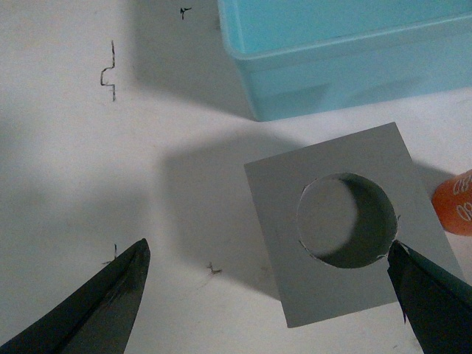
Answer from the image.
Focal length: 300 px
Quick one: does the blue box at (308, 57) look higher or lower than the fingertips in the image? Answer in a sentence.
The blue box at (308, 57) is higher in the image.
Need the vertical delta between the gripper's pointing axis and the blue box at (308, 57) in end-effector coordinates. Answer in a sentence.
Viewed through the wrist-mounted camera, the blue box is displaced vertically from the gripper's boresight by 5 cm up.
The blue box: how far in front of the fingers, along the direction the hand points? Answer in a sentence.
Moving straight along its axis, the tool tip reaches the level of the blue box after 10 cm.
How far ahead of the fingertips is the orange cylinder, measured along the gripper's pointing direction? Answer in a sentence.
The gripper's remaining advance to be level with the orange cylinder is 9 cm.
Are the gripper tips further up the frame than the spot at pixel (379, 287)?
Yes.
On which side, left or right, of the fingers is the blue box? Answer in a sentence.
Relative to the end effector, the blue box falls on the right.
